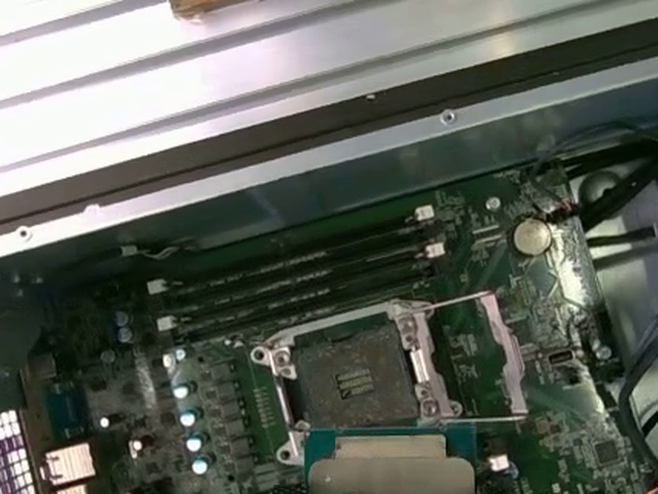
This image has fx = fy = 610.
Q1. Tell me the distance from the viewpoint to the spot at 426,434. Measure in cm. Reply in plain English.
A1. It's 16.3 cm away.

Q2. Which is at a greater distance from the camera, the spot at 0,291 or the spot at 345,154? Reply in plain English.
A2. The farther one is the spot at 0,291.

Q3. Is the spot at 535,191 set back farther from the camera than the spot at 231,153?
A3. yes

